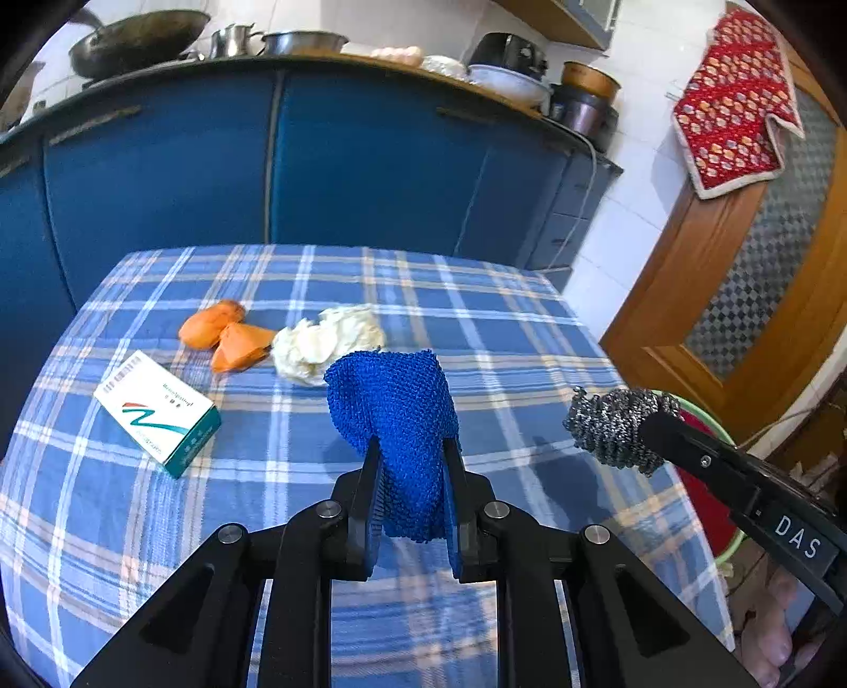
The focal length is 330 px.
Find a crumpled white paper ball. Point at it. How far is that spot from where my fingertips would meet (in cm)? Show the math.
Where the fingertips would meet: pixel (415, 446), depth ~ 13.1 cm
Crumpled white paper ball: pixel (329, 341), depth ~ 18.2 cm
Ahead = object depth - fingertip depth = 18.2 - 13.1 = 5.1 cm
Right of the fingertips ~ -5.0 cm
Down from the fingertips ~ -4.6 cm
Straight-line distance = sqrt(ahead**2 + right**2 + down**2) = sqrt(5.1**2 + (-5.0)**2 + (-4.6)**2) = 8.5 cm
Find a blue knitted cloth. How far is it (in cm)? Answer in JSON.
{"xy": [394, 413], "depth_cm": 11.1}
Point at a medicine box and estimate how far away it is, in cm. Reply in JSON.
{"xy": [158, 410], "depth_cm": 14.6}
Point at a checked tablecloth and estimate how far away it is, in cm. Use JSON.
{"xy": [503, 328], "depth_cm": 30.6}
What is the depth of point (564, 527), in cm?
16.9
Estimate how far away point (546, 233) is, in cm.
99.8
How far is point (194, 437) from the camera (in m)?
0.148
